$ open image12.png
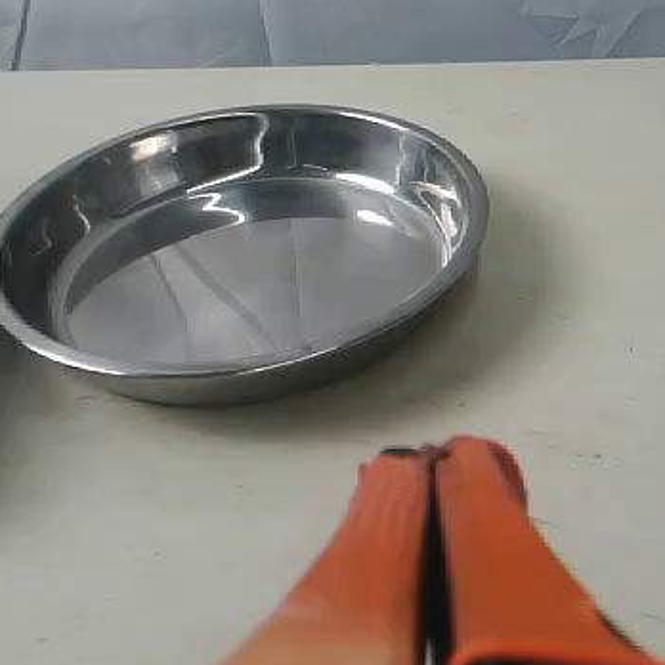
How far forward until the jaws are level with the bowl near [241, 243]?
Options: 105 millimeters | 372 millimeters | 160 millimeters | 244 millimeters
372 millimeters
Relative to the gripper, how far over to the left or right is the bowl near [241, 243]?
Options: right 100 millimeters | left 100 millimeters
left 100 millimeters
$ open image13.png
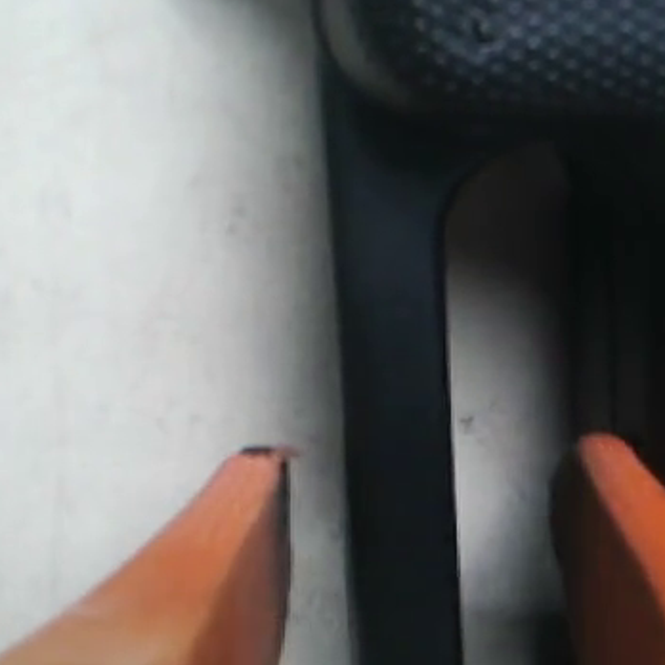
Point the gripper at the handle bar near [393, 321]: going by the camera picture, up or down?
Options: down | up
up
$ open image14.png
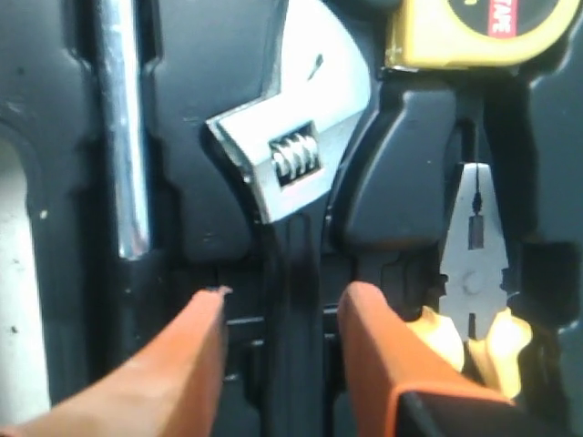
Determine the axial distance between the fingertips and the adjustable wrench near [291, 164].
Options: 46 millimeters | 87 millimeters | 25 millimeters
25 millimeters
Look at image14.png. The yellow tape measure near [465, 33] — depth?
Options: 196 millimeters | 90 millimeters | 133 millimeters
133 millimeters
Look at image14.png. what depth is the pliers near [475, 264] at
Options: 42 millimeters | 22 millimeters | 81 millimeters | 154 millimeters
154 millimeters
